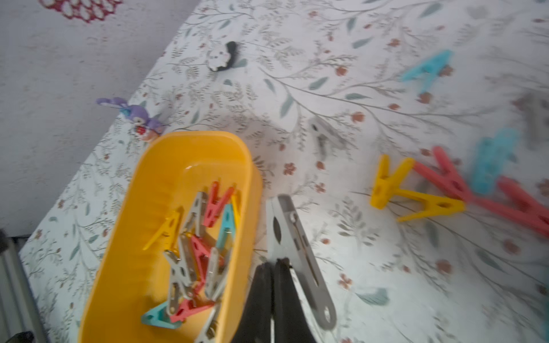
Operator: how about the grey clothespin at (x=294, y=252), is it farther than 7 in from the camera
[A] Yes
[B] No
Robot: B
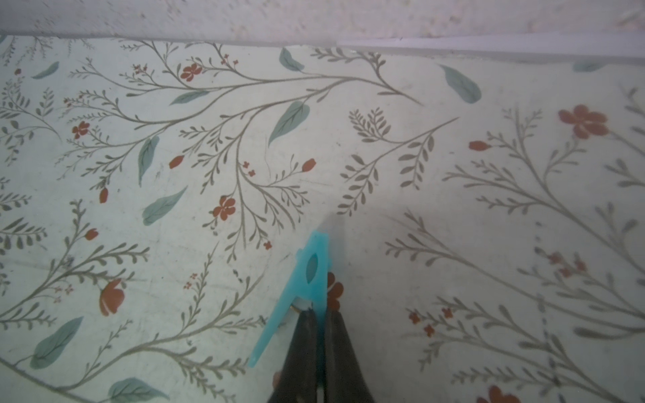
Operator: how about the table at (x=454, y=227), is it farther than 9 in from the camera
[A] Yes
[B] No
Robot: B
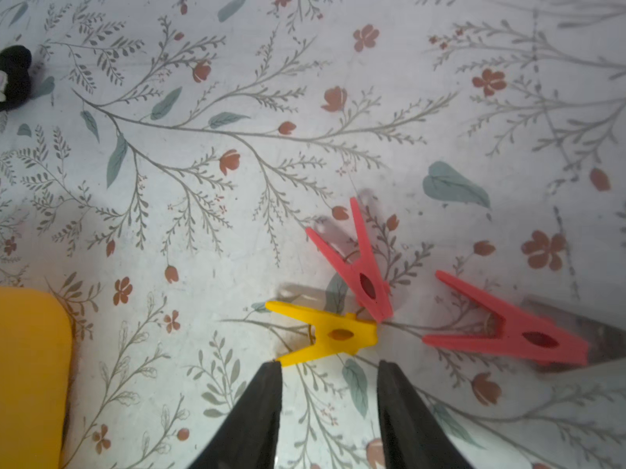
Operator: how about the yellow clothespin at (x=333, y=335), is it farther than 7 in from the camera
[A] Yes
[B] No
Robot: B
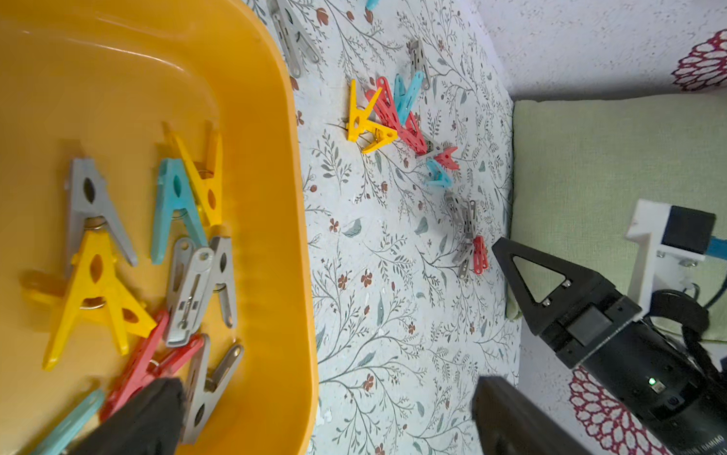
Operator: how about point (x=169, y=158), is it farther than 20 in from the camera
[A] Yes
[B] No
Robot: B
